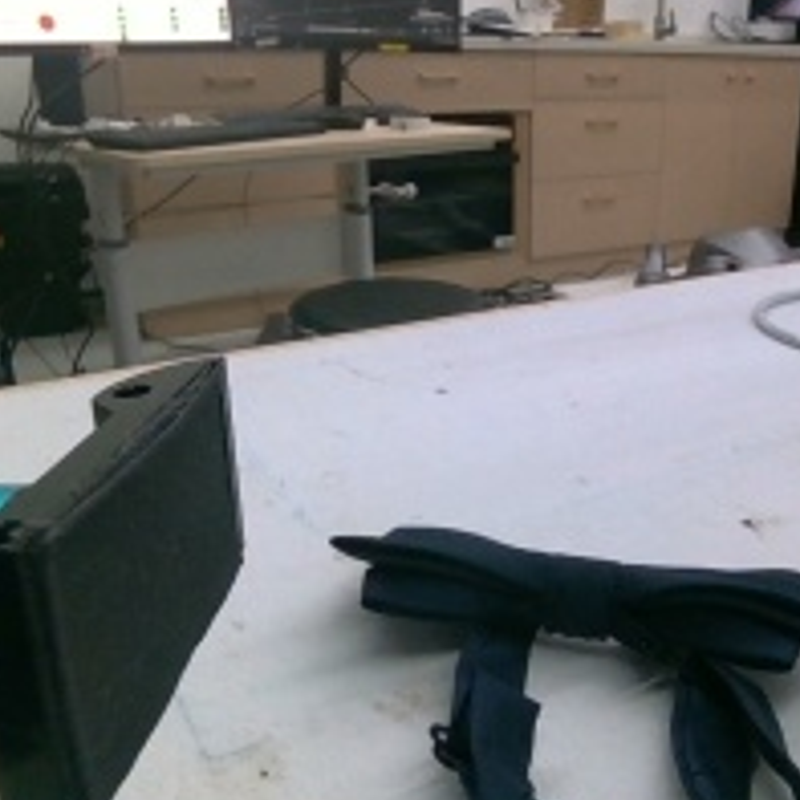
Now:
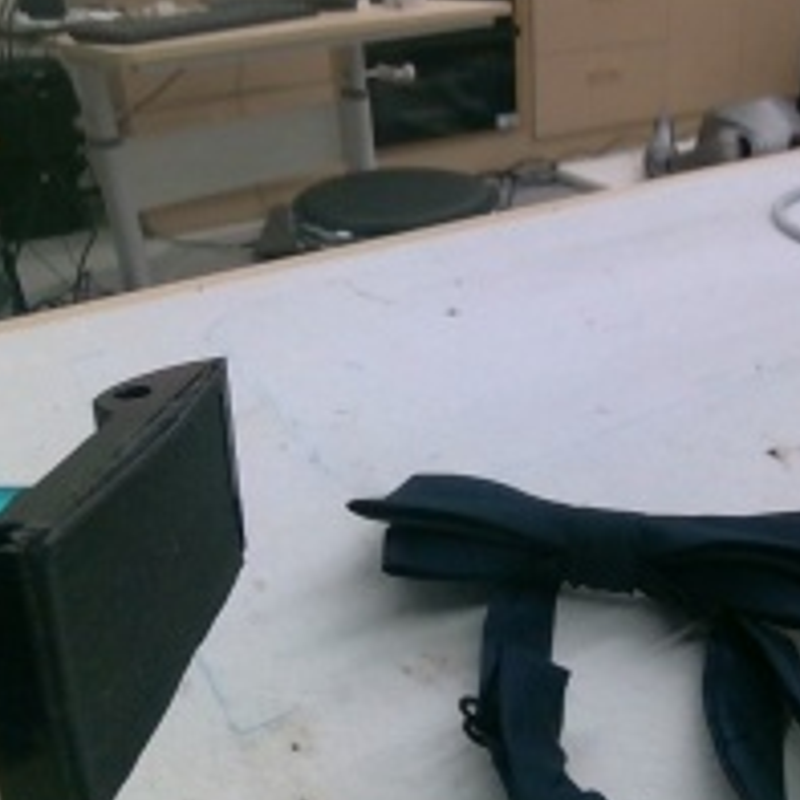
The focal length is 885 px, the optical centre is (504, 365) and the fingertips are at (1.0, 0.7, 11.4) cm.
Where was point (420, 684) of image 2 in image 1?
[392, 719]
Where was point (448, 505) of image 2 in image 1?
[430, 547]
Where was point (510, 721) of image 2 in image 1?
[479, 743]
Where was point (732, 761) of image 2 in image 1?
[698, 790]
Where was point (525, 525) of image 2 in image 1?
[504, 568]
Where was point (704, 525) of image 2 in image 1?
[677, 573]
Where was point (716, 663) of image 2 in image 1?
[685, 705]
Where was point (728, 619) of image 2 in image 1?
[698, 661]
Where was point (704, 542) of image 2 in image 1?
[676, 585]
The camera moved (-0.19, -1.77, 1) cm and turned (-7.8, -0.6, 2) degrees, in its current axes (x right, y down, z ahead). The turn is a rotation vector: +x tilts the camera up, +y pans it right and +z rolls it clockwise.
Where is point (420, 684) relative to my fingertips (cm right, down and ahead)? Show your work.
In image 1: (392, 719)
Lens distortion: small
Corrected for the turn = (392, 719) rotated by (7.8, 0.6, -2) degrees = (416, 589)
Disparity in y = 589 - 684 = -95 px
Pixels from centre = 589 - 365 = 224 px
Depth = (focal length * move down - pixels from centre * move ahead) / disparity = (885 * (-1.77) - 224 * 1) / (-95) = (-1566.45 - 224) / (-95) = -1790.45 / (-95) = 18.8 cm
Right of the camera = (x - centre x) * depth / focal length = (420 - 504) * 18.8 / 885 = -1.8 cm
Down from the camera = (y - centre y) * depth / focal length = (684 - 365) * 18.8 / 885 = 6.8 cm
From the fingertips = (right, down, depth) - fingertips = (-1.8, 6.8, 18.8) - (1.0, 0.7, 11.4) = (-2.8, 6.1, 7.4) cm
Between the fingers? no
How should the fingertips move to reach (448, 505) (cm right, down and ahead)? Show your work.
In image 1: (430, 547)
Lens distortion: small
Corrected for the turn = (430, 547) rotated by (7.8, 0.6, -2) degrees = (445, 426)
Disparity in y = 426 - 505 = -79 px
Pixels from centre = 426 - 365 = 61 px
Depth = (focal length * move down - pixels from centre * move ahead) / disparity = (885 * (-1.77) - 61 * 1) / (-79) = (-1566.45 - 61) / (-79) = -1627.45 / (-79) = 20.6 cm
Right of the camera = (x - centre x) * depth / focal length = (448 - 504) * 20.6 / 885 = -1.3 cm
Down from the camera = (y - centre y) * depth / focal length = (505 - 365) * 20.6 / 885 = 3.3 cm
From the fingertips = (right, down, depth) - fingertips = (-1.3, 3.3, 20.6) - (1.0, 0.7, 11.4) = (-2.3, 2.6, 9.2) cm
Between the fingers? no
